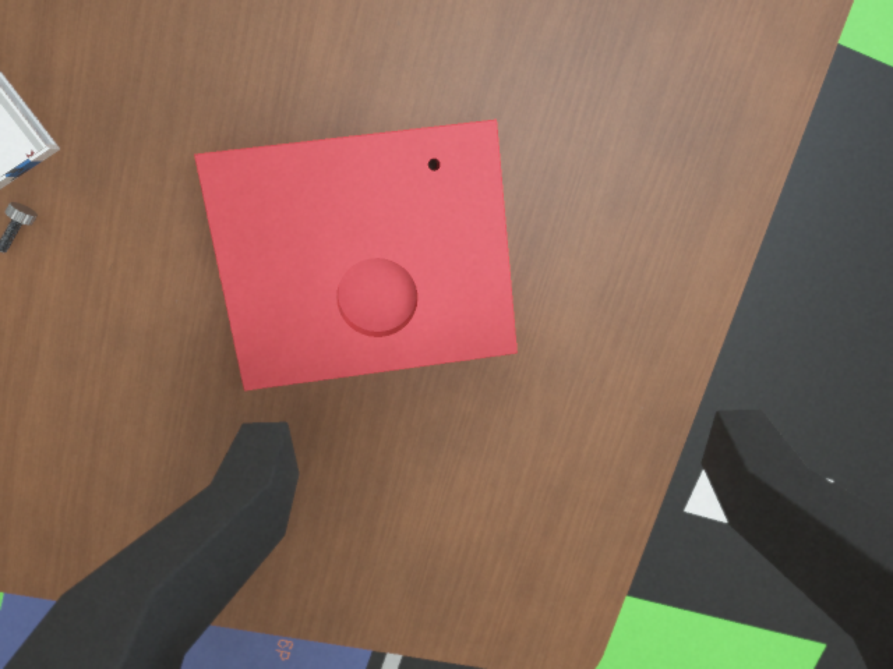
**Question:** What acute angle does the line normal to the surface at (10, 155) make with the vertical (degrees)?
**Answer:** 0

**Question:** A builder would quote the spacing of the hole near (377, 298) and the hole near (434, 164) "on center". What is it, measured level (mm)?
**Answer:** 55

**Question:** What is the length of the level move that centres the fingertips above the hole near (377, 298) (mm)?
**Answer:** 27

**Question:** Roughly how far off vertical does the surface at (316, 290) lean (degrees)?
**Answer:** 90

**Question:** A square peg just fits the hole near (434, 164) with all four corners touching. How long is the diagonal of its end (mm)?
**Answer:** 5

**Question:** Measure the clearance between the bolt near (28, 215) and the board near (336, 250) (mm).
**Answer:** 66

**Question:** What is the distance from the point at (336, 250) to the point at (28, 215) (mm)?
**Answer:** 115

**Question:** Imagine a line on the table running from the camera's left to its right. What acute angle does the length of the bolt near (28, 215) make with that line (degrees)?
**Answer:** 55

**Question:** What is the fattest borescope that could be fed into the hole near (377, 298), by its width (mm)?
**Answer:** 31

